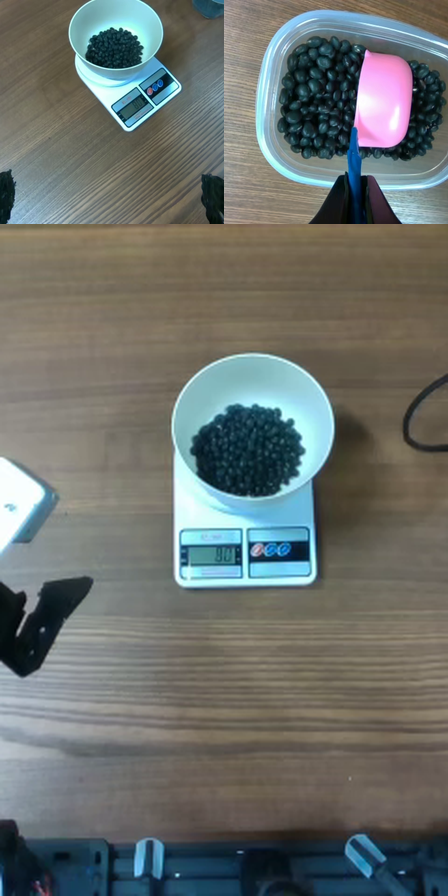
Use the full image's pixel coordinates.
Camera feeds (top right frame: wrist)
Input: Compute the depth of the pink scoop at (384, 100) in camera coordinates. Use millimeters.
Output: 141 mm
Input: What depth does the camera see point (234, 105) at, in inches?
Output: 8 in
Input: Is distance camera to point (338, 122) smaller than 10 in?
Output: yes
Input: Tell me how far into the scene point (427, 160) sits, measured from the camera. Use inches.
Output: 9 in
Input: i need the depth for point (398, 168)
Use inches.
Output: 9 in
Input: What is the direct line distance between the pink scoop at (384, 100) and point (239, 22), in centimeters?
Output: 15 cm
